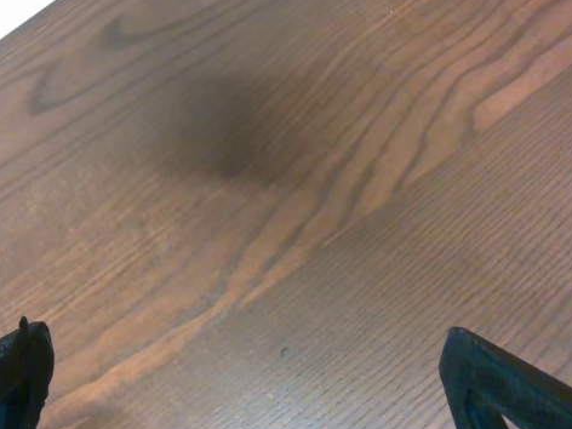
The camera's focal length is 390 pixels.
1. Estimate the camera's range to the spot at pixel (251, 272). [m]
0.295
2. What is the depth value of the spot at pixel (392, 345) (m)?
0.279
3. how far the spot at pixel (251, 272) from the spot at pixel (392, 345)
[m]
0.111
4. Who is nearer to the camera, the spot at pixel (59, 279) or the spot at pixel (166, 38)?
spot at pixel (59, 279)
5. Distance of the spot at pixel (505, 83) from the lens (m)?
0.320
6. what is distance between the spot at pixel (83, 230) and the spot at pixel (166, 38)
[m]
0.188
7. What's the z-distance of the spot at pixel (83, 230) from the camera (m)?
0.310
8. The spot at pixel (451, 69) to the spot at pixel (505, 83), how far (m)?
0.041
